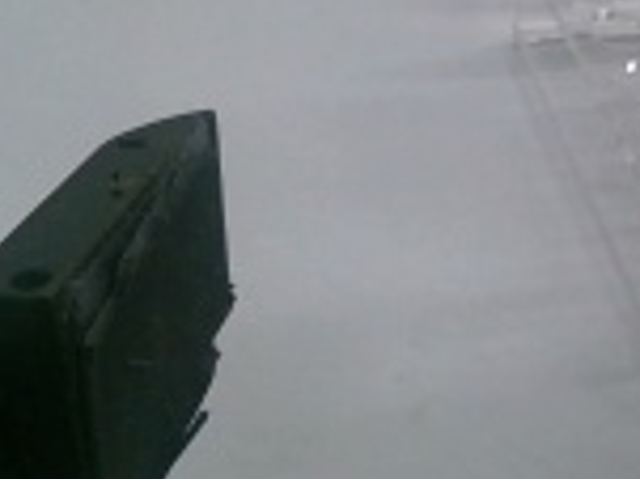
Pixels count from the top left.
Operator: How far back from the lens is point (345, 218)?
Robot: 24.1 cm
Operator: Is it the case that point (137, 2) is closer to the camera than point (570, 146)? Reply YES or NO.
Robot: NO
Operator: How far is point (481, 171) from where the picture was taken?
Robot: 25.2 cm
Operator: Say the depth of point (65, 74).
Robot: 28.0 cm
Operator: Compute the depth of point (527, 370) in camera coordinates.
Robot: 20.8 cm
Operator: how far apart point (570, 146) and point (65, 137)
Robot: 14.1 cm
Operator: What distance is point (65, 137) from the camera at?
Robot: 26.2 cm
